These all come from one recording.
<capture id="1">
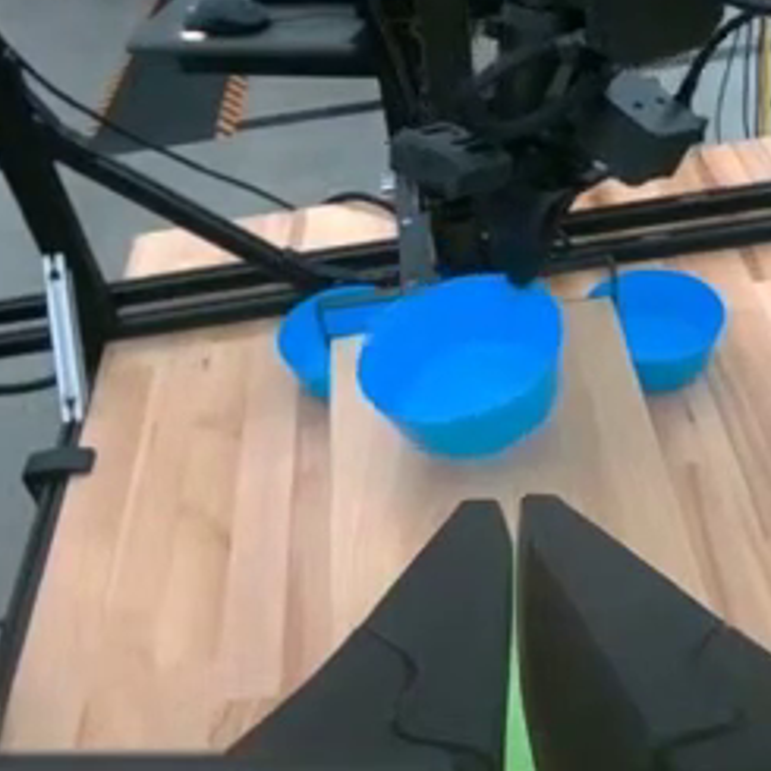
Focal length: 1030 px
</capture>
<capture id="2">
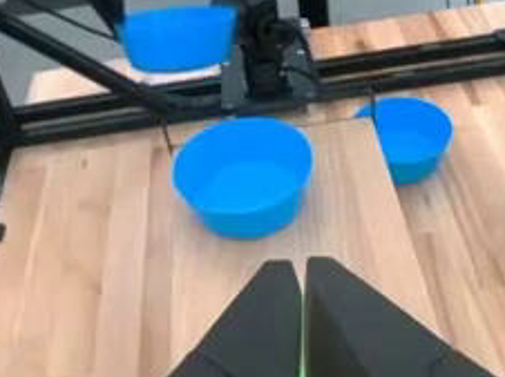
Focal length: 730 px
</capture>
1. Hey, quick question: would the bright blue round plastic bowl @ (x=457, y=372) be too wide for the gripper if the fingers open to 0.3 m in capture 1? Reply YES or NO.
NO.
